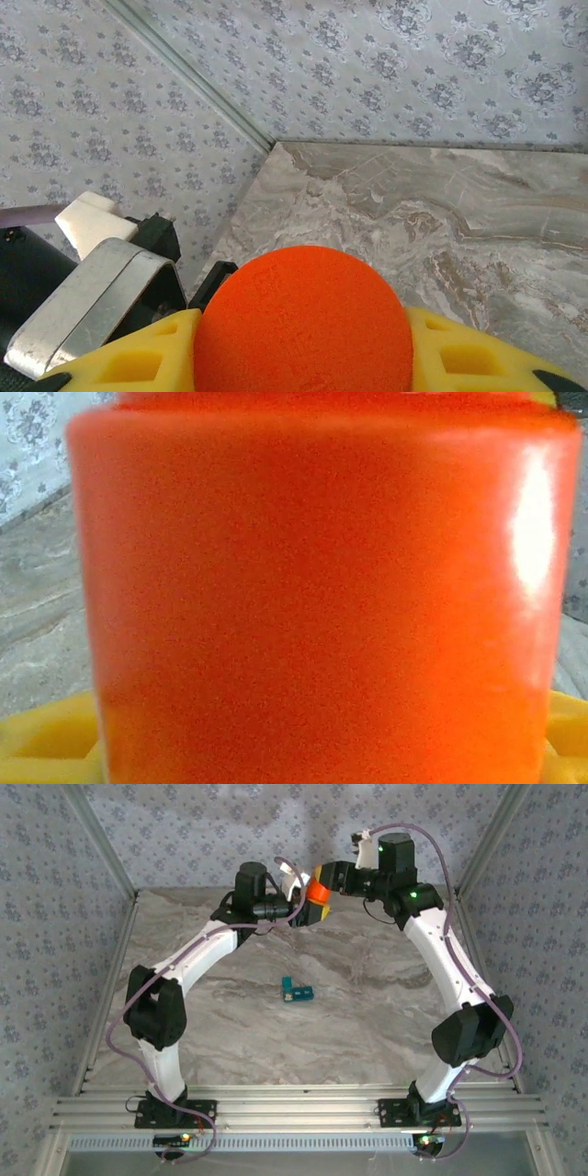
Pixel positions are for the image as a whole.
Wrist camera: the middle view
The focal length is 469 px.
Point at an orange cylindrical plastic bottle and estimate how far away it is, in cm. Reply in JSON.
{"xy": [322, 591], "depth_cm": 4.4}
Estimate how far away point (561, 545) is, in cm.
5.1
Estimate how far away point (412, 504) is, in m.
0.042
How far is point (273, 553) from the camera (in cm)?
4.3
